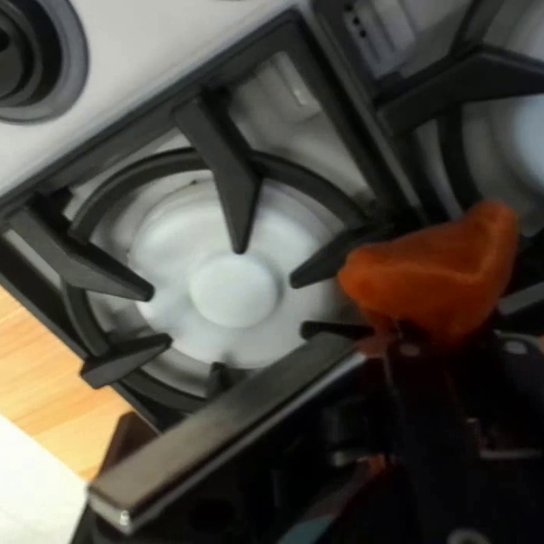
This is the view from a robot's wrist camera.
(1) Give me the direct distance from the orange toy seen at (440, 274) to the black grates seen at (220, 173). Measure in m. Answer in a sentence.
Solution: The distance from the orange toy seen at (440, 274) to the black grates seen at (220, 173) is 0.069 m.
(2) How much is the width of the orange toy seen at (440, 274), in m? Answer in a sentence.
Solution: The physical width of the orange toy seen at (440, 274) comes out to 0.039 m.
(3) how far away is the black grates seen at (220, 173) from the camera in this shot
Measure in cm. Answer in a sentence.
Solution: The z-distance from the camera to the black grates seen at (220, 173) is 15.9 cm.
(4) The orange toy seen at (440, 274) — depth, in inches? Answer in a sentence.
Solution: The estimated depth of the orange toy seen at (440, 274) from the camera is 5.1 in.
